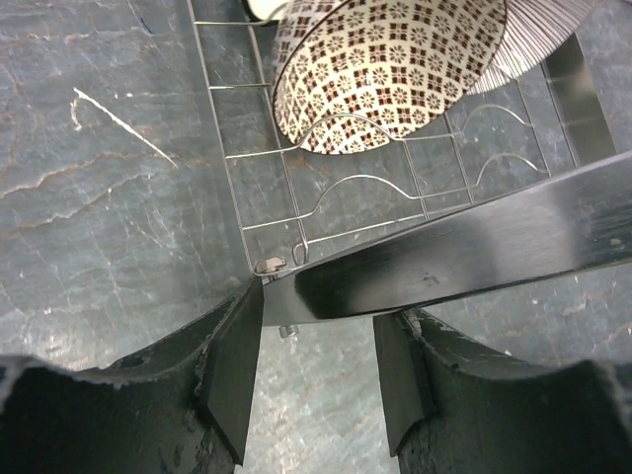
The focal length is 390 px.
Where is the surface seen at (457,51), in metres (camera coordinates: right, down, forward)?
(0.073, -0.100, 0.206)

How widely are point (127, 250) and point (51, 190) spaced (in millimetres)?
49

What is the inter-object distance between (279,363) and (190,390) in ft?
0.555

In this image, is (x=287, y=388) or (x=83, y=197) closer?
(x=83, y=197)

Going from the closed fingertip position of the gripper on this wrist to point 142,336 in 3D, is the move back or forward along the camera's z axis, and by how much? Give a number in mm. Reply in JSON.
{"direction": "forward", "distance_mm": 54}

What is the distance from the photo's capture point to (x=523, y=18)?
27.6cm

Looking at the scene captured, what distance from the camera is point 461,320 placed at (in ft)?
0.935

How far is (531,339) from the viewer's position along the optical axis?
12.14 inches

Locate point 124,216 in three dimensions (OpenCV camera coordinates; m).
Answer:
(-0.109, -0.011, 0.212)

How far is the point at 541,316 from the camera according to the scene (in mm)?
317

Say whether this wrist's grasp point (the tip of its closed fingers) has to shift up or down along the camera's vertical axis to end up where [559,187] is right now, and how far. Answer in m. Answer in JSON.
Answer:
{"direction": "up", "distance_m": 0.028}

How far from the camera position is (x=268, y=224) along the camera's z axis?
0.242m

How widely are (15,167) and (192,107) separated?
0.324ft

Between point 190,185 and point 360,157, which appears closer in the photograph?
point 190,185

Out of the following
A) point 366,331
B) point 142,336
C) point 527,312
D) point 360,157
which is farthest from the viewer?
point 527,312

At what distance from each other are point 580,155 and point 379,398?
1.030 ft

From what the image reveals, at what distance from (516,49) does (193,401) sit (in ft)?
1.064

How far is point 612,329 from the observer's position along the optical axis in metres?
0.349

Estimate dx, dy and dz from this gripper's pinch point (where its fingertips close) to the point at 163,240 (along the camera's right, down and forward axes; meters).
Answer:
(-0.087, -0.017, 0.068)

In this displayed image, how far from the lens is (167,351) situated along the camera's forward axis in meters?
0.081

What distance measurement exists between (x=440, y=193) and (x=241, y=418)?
24.3cm

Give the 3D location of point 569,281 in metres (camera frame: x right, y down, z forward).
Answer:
(0.220, 0.041, 0.339)

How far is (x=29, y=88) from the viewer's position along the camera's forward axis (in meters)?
0.206

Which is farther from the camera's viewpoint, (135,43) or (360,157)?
(360,157)

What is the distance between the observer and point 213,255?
0.742 ft

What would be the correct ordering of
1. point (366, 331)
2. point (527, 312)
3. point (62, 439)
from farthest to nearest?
point (527, 312) > point (366, 331) > point (62, 439)

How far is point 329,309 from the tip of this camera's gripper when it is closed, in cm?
3.6
